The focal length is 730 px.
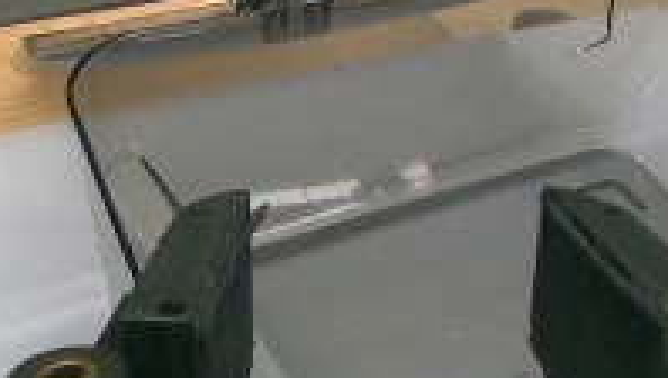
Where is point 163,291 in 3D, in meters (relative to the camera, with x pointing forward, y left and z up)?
(0.074, 0.017, -0.011)

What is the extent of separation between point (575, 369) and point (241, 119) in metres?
0.143

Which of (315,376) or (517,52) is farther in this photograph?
(517,52)

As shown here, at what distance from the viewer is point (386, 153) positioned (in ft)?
0.892

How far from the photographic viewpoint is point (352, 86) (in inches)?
8.95

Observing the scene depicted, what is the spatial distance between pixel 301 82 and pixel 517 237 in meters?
0.112

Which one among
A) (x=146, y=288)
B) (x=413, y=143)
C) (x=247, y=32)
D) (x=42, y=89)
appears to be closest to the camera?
(x=146, y=288)

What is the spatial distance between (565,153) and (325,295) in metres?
0.130

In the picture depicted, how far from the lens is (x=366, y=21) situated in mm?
207

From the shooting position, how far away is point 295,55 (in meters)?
0.204

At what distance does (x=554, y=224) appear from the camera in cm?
9.8

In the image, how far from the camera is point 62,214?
0.257 metres

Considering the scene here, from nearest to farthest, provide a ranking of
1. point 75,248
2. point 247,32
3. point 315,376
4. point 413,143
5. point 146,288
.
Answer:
point 146,288, point 247,32, point 315,376, point 75,248, point 413,143

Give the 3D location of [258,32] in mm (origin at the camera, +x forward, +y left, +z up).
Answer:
(191, 20, 41)

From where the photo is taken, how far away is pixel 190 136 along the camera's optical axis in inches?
8.40

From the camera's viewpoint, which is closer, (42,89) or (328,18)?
(328,18)

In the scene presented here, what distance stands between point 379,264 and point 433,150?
0.178 feet

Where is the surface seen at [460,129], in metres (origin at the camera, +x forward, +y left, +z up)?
(0.280, -0.048, 0.022)

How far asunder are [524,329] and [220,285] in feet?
0.629

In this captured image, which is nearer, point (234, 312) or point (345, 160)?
point (234, 312)

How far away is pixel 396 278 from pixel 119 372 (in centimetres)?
19.7

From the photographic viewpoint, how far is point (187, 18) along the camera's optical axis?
0.601 feet

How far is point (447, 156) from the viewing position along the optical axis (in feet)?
0.962
